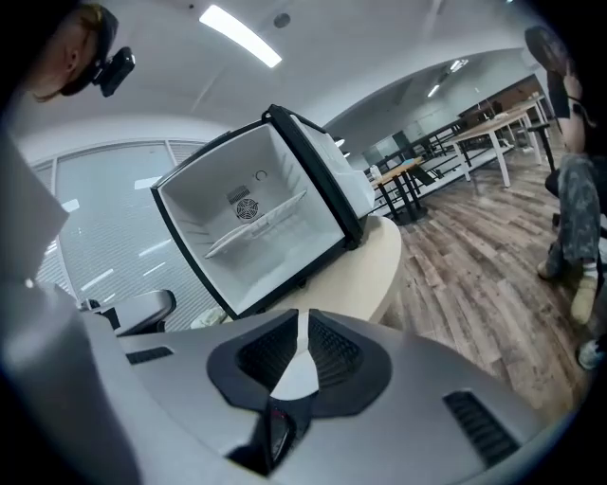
the spot at 184,183 camera depth: 13 inches
lens-to-spot at 225,301 distance: 13 inches
3D distance between the spot at 198,221 and the spot at 267,176: 13 inches
